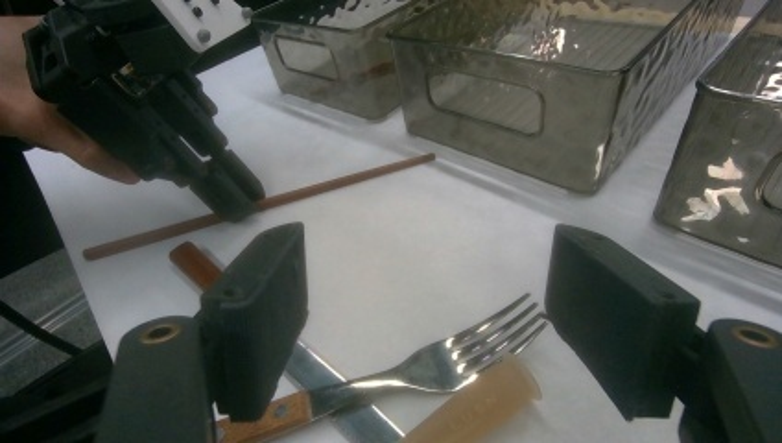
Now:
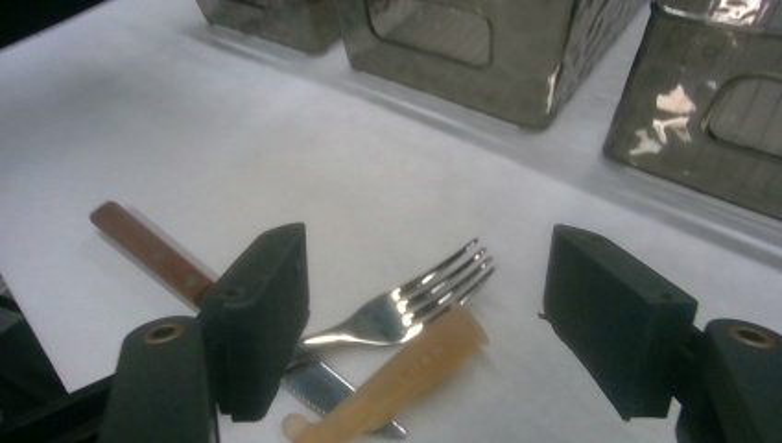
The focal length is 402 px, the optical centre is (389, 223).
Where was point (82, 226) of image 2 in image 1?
[159, 262]
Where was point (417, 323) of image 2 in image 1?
[470, 373]
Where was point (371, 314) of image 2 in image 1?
[423, 361]
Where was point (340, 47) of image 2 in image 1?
[399, 114]
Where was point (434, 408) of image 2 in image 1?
out of view
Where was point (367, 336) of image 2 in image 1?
[419, 383]
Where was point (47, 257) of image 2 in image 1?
[127, 288]
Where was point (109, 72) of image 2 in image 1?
hidden
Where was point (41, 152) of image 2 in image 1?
[131, 196]
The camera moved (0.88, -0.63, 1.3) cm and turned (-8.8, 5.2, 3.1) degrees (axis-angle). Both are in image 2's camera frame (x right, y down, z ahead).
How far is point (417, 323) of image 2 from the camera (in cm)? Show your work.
In image 1: (470, 373)
Lens distortion: small
Without the rotation = (470, 373) rotated by (8.8, -5.2, -3.1) degrees = (436, 301)
Shift in y = 301 - 323 = -22 px
Pixels from centre = 301 - 223 = 78 px
Depth = (focal length * move down - pixels from centre * move ahead) / shift = (402 * (-0.63) - 78 * 1.3) / (-22) = (-253.26 - 101.4) / (-22) = -354.66 / (-22) = 16.1 cm
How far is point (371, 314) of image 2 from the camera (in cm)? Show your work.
In image 1: (423, 361)
Lens distortion: small
Without the rotation = (423, 361) rotated by (8.8, -5.2, -3.1) degrees = (391, 294)
Shift in x = 391 - 371 = 20 px
Pixels from centre = 391 - 389 = 2 px
Depth = (focal length * move right - pixels from centre * move ahead) / shift = (402 * 0.88 - 2 * 1.3) / 20 = (353.76 - 2.6) / 20 = 351.16 / 20 = 17.6 cm
